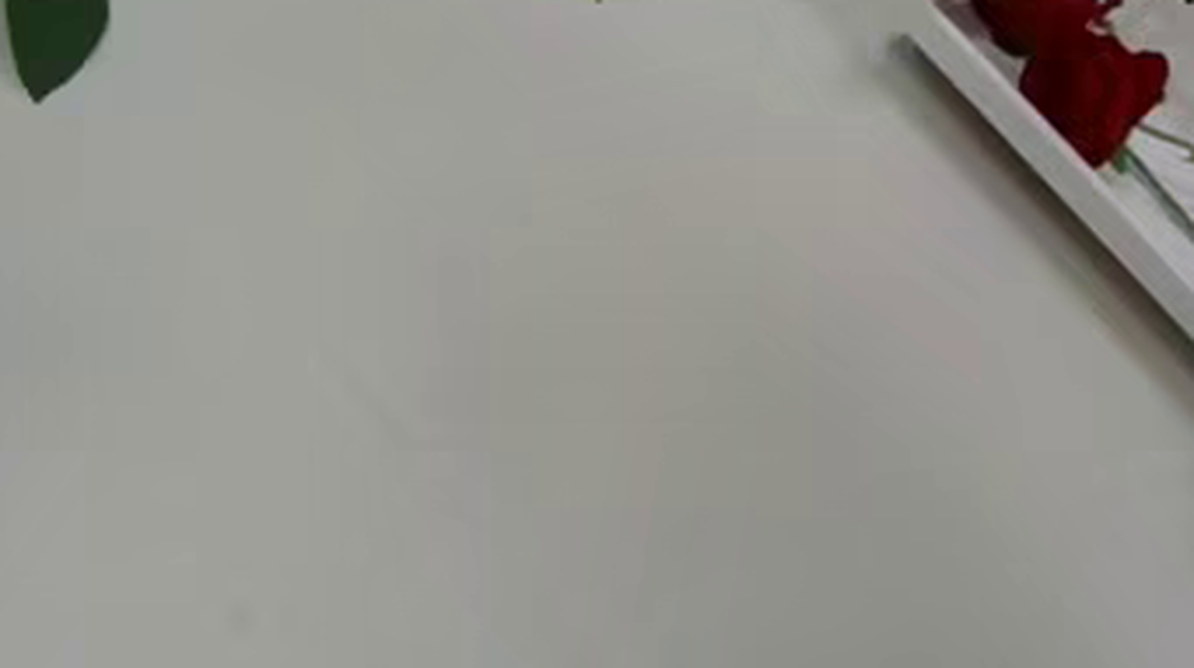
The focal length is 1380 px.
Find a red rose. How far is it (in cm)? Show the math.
Position in the image: (1087, 92)
Endpoints: (1059, 42), (1138, 121)
Apparent size = √((1138 - 1059)² + (121 - 42)²) = 112 px
True size ≈ 6.6 cm
Depth = focal length · true size / apparent size = 1380 · 6.6 / 112 = 81.3 cm
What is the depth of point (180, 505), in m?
0.411
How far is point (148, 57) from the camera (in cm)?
50.0
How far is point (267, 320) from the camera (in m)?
0.466
